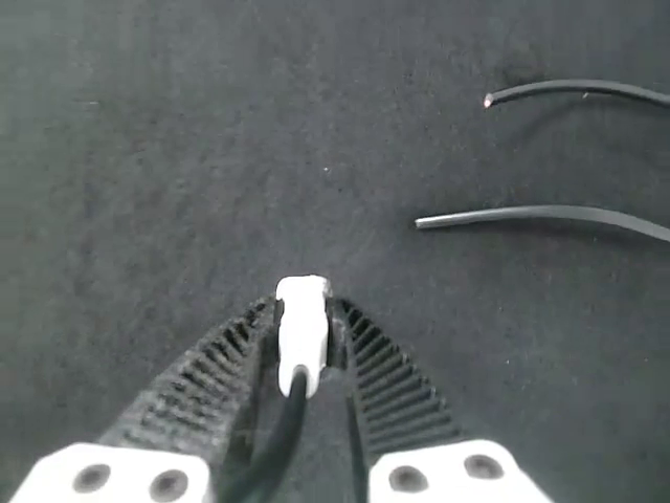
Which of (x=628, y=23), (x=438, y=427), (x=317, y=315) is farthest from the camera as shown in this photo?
(x=628, y=23)

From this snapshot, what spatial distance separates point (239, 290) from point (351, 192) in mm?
62

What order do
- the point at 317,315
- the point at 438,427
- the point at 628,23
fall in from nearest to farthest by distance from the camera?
the point at 438,427, the point at 317,315, the point at 628,23

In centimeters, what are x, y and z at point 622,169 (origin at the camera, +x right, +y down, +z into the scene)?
(11.6, -3.0, 18.8)

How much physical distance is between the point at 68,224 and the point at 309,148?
10.7 centimetres

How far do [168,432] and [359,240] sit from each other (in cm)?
12.5

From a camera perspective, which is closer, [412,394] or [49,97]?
[412,394]

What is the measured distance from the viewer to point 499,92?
185 millimetres

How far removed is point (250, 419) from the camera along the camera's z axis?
0.09m

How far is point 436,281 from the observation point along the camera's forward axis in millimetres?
193

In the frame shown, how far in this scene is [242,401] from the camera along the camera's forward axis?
0.09 m

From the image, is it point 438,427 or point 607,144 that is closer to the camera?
point 438,427

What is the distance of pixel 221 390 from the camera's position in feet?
0.30

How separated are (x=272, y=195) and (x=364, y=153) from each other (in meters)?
0.04

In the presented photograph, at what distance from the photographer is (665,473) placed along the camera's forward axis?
0.19 m

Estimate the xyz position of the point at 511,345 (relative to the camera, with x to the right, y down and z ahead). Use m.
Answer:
(0.073, 0.041, 0.192)

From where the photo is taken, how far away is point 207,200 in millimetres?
199

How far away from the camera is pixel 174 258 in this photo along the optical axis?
0.20m

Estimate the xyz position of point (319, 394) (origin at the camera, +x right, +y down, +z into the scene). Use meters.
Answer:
(-0.004, 0.062, 0.197)

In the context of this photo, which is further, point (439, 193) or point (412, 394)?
point (439, 193)

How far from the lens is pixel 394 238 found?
0.637ft

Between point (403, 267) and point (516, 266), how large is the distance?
0.04 m

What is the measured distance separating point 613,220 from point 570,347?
2.06 inches
